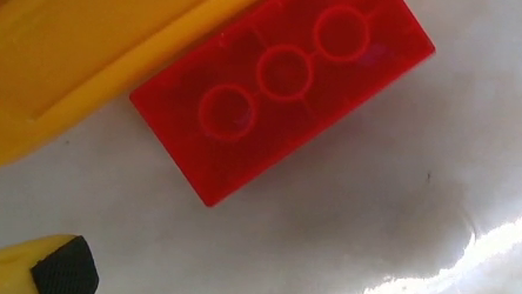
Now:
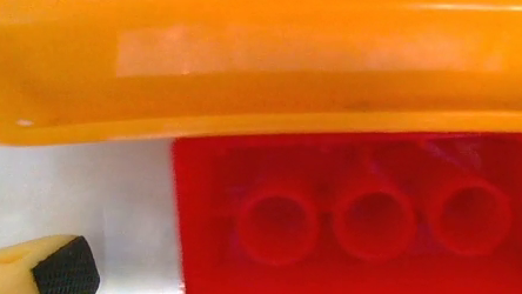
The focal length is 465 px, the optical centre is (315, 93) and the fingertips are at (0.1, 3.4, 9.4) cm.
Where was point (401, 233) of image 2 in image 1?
[306, 68]
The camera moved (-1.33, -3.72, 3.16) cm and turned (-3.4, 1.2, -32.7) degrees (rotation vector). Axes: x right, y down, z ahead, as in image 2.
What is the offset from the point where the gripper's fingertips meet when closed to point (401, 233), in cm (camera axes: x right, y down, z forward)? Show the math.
Same point in image 1: (306, 68)
Lens distortion: small
With the camera's turn undone = (306, 68) rotated by (3.4, -1.2, 32.7) degrees = (319, 38)
Shift in y = 38 - 233 = -195 px
Pixels from centre = 38 - 93 = -55 px
Depth = (focal length · move down - pixels from centre · move ahead) / shift = (465 · (-3.72) - (-55) · 3.16) / (-195) = (-1729.8 - (-173.8)) / (-195) = -1556 / (-195) = 8.0 cm
Right of the camera = (x - centre x) · depth / focal length = (401 - 315) · 8.0 / 465 = 1.5 cm
Down from the camera = (y - centre y) · depth / focal length = (233 - 93) · 8.0 / 465 = 2.4 cm
Offset = (right, down, depth) - fingertips = (1.5, 2.4, 8.0) - (0.1, 3.4, 9.4) = (1.4, -1.0, -1.4) cm
Would the fingertips close on that exact spot? maybe
